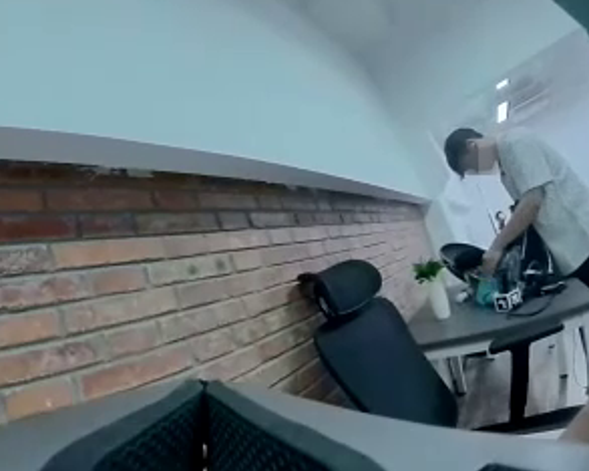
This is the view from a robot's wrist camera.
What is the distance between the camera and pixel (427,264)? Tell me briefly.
Approximately 1.42 m.

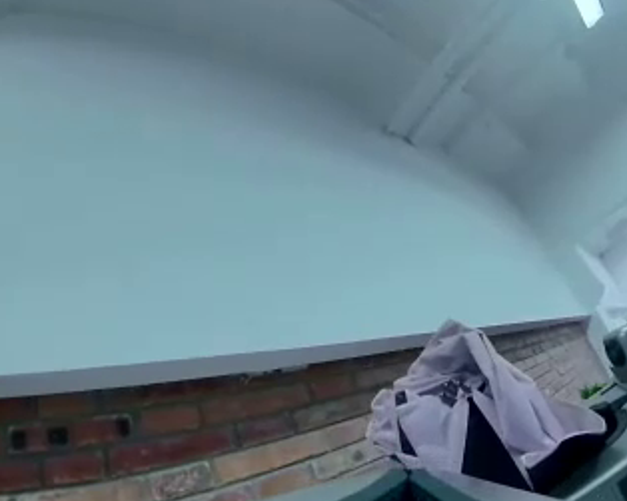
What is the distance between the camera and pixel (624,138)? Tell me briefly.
Approximately 1.94 m.

